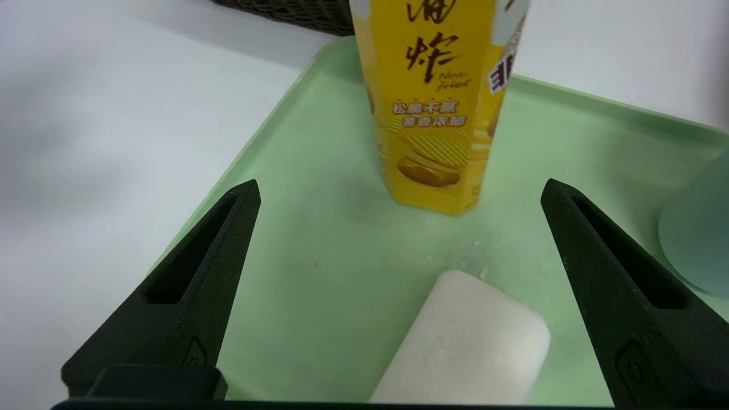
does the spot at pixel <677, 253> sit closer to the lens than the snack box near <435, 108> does no
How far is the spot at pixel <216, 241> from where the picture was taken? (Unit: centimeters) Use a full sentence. The estimated depth of the spot at pixel <216, 241> from the camera is 9.0cm.
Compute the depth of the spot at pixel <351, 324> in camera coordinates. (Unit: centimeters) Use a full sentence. From the viewpoint of this photo, the spot at pixel <351, 324> is 21.1cm away.
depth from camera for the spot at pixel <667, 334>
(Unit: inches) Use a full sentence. Looking through the camera, the spot at pixel <667, 334> is about 2.6in away.
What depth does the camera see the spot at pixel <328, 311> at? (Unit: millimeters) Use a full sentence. The distance from the camera to the spot at pixel <328, 311> is 216mm.
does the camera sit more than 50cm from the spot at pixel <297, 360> no
